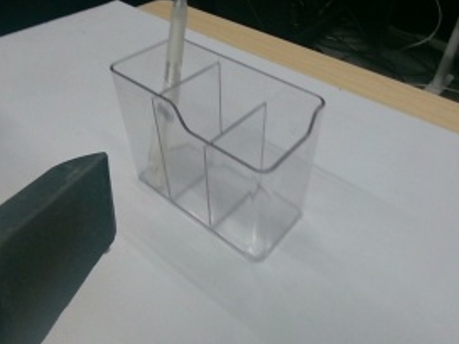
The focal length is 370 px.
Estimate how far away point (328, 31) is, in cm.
195.9
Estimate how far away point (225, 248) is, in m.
0.252
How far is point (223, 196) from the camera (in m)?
0.222
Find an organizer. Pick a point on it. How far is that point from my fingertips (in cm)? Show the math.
Where the fingertips would meet: at (284, 169), depth ≈ 11.2 cm
Organizer: at (203, 155), depth ≈ 21.0 cm
Forward = object depth - fingertip depth = 21.0 - 11.2 = 9.8 cm
Right of the fingertips ≈ -3.9 cm
Down from the fingertips ≈ 0.0 cm
Distance = √(forward² + right² + down²) = √(9.8² + (-3.9)² + 0.0²) = 10.5 cm
